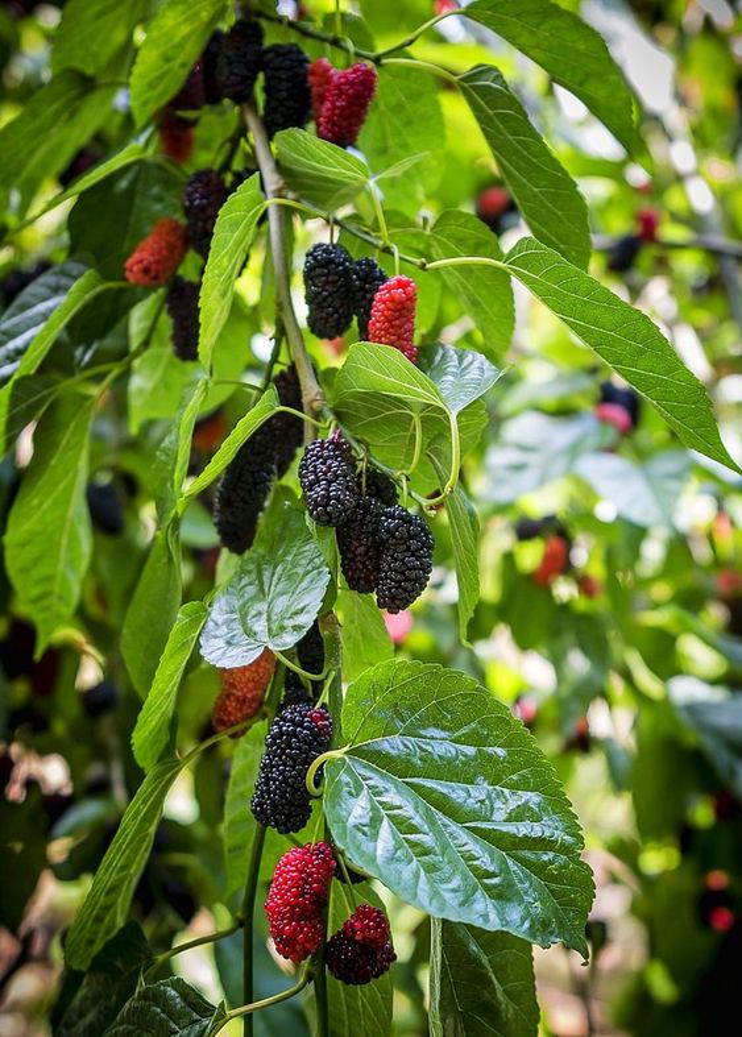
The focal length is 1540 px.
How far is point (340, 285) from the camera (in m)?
0.351
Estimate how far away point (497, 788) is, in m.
0.300
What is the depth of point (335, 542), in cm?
32.5
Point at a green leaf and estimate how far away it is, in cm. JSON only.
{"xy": [456, 807], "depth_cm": 29.9}
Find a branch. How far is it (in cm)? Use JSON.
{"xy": [282, 265], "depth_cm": 36.1}
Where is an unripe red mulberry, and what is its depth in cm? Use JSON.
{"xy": [299, 900], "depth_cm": 30.5}
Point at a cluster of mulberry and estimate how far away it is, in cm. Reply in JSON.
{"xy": [257, 469], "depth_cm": 35.7}
